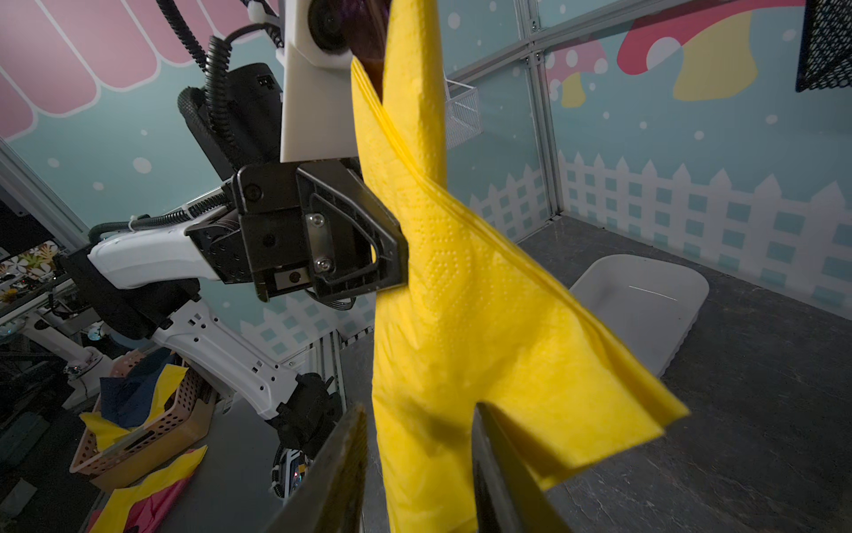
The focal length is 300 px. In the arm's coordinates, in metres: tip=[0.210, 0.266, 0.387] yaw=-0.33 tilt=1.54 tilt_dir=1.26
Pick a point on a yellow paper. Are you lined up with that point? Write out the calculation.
Yellow paper: at (483, 332)
Going straight down, the gripper lands at: (425, 444)
Offset right in the image ≈ 0.029 m
Offset up in the image ≈ 0.006 m
Image right, in the arm's axes = (cos(yaw), sin(yaw)) = (cos(-0.33), sin(-0.33)) = (0.946, -0.324)
Image up, in the arm's axes = (-sin(yaw), cos(yaw)) = (0.324, 0.946)
Move = offset right * image right + offset up * image up = 0.029 * (0.946, -0.324) + 0.006 * (0.324, 0.946) = (0.029, -0.004) m
Goal = tip + move = (0.210, 0.266) + (0.029, -0.004) = (0.239, 0.262) m
Length of the move = sqrt(0.029^2 + (-0.004)^2) = 0.029 m
Lined up (within 0.02 m)? 0.029 >= 0.02, so no
